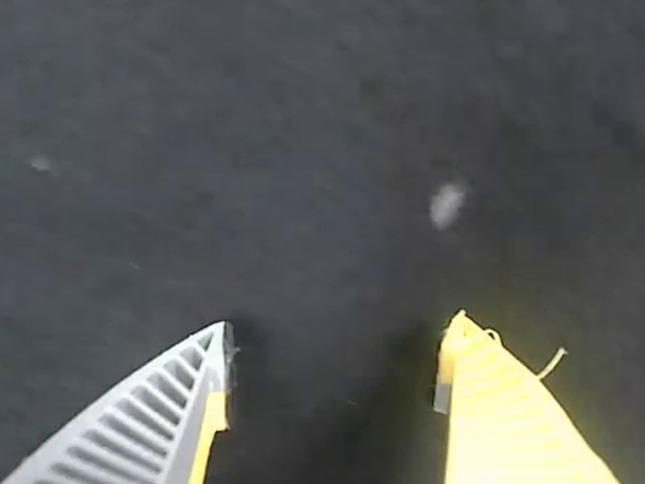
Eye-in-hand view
Q: Checking: how far is pixel (x=523, y=170) from my camera right now? Tell me briefly.
A: That's 16.7 centimetres.
Q: Checking: how far is pixel (x=625, y=137) from my camera right now? Tell me briefly.
A: That's 17.3 centimetres.
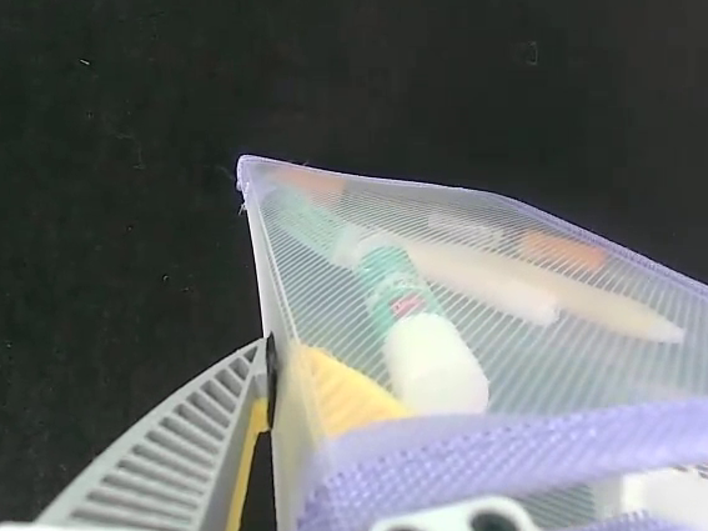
Q: Checking: how far is pixel (x=551, y=178) from my camera right now? Tell me briefly.
A: That's 35.6 centimetres.
Q: Checking: how far is pixel (x=631, y=116) from my camera right now? Tell me briefly.
A: That's 37.4 centimetres.
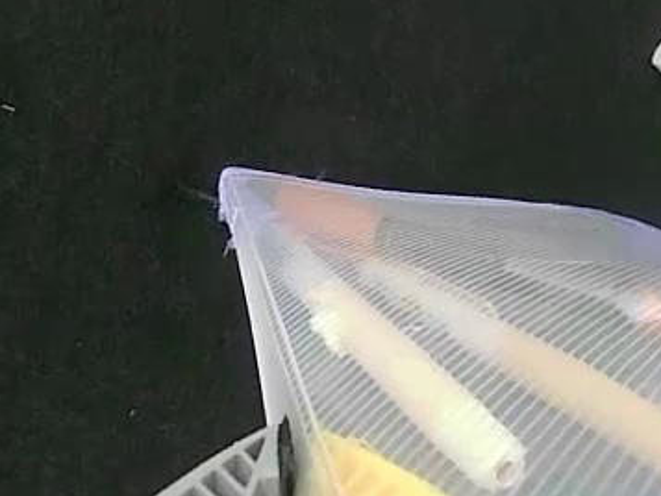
Q: Checking: how far is pixel (x=384, y=487) from my camera right now? Tell me briefly.
A: That's 11.6 centimetres.
Q: Checking: how far is pixel (x=369, y=472) from my camera right now? Tell me briefly.
A: That's 12.0 centimetres.
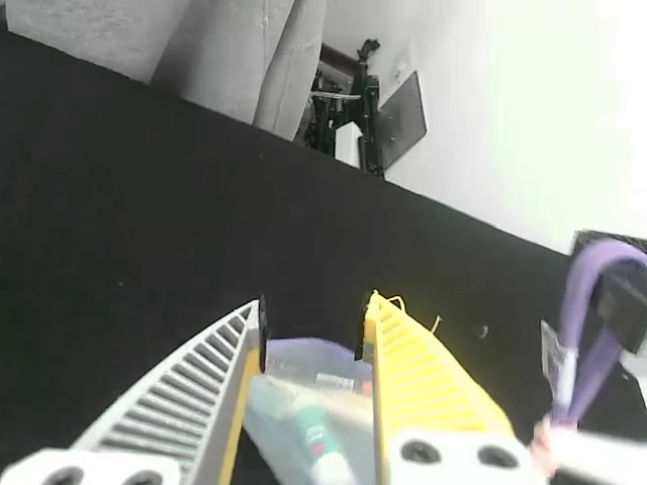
Q: Checking: how far is pixel (x=380, y=264) from my camera right now? Tell me briefly.
A: That's 57.5 centimetres.
Q: Checking: how far is pixel (x=268, y=122) from my camera right now? Tell me briefly.
A: That's 59.8 centimetres.
